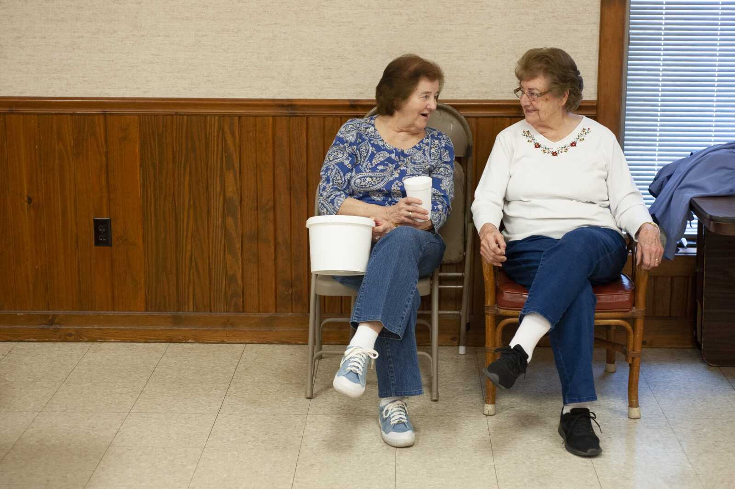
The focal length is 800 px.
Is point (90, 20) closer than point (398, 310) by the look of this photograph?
No

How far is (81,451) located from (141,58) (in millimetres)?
1506

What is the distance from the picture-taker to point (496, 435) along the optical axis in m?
2.43

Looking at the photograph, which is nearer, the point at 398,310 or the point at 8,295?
the point at 398,310

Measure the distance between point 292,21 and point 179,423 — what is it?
152 centimetres

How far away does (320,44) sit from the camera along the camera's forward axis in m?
3.02

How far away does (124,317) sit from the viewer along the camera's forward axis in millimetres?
3248

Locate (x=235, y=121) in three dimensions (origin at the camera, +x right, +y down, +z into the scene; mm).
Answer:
(-510, -475, 3100)

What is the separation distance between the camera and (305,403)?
2.67 meters

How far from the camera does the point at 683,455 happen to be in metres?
2.29

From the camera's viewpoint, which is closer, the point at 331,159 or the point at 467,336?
the point at 331,159

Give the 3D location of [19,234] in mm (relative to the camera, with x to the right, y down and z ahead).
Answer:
(-1399, -40, 3217)

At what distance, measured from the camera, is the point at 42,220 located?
320cm

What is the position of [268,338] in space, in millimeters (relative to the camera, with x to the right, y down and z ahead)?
(-402, 383, 3242)

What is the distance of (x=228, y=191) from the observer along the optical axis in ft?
10.4

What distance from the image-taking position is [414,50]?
3.02m

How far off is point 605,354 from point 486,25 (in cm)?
133

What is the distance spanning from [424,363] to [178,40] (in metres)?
1.55

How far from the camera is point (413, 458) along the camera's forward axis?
2.29m

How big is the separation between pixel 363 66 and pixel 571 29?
79cm

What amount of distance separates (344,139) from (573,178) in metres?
0.78
